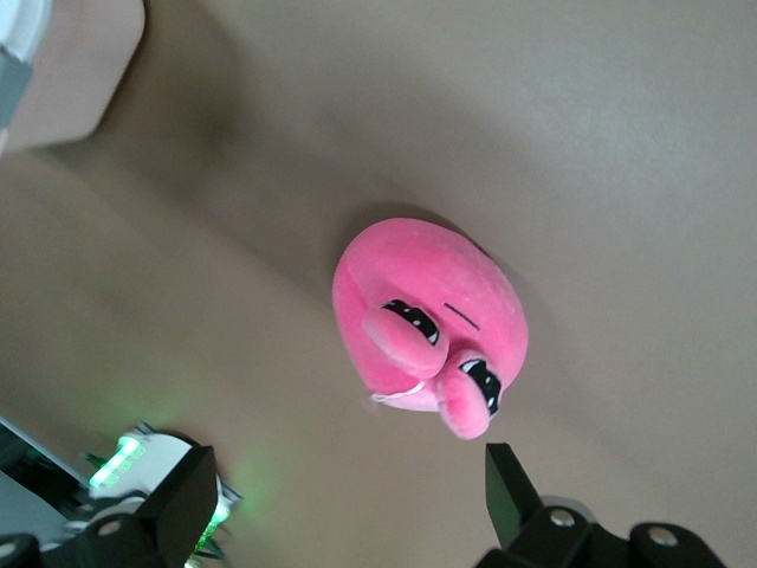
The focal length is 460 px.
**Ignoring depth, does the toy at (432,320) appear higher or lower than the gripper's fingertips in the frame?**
higher

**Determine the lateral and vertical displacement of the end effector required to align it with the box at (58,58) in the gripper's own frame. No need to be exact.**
left 25 cm, then up 22 cm

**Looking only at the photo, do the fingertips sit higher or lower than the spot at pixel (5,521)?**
higher

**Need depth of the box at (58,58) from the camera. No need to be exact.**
37 cm

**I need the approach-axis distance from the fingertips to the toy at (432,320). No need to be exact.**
17 cm

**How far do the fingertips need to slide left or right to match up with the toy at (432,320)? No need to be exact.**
right 5 cm

